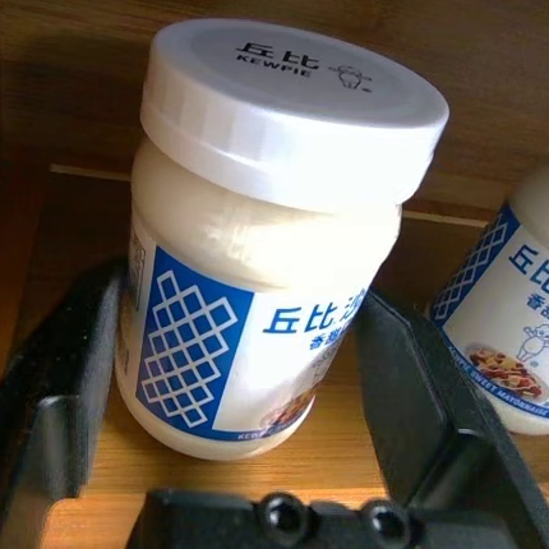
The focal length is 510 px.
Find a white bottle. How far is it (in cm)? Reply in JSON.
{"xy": [287, 148], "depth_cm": 6.8}
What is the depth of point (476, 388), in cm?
7.7
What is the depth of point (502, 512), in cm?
6.6
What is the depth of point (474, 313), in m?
0.154
